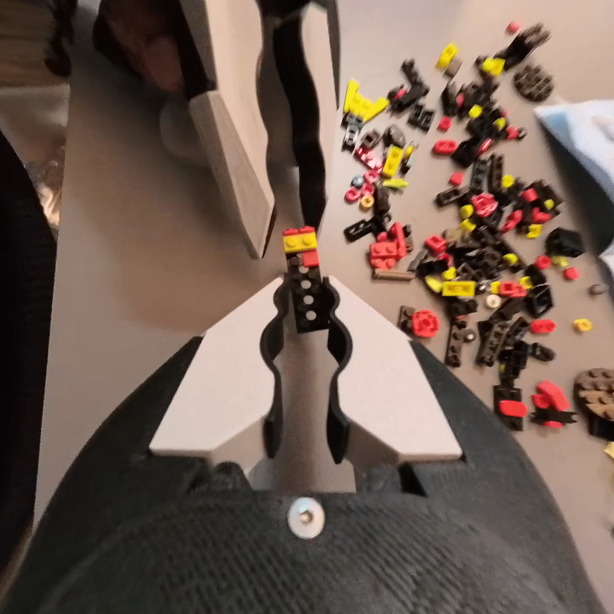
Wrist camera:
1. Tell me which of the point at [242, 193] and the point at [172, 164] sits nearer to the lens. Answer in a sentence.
Looking at the point at [242, 193] and the point at [172, 164], the camera sits closer to the point at [242, 193].
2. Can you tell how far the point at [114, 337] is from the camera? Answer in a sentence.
Looking through the camera, the point at [114, 337] is about 15.8 centimetres away.
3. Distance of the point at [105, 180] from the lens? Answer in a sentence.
The point at [105, 180] is at a depth of 17.5 centimetres.
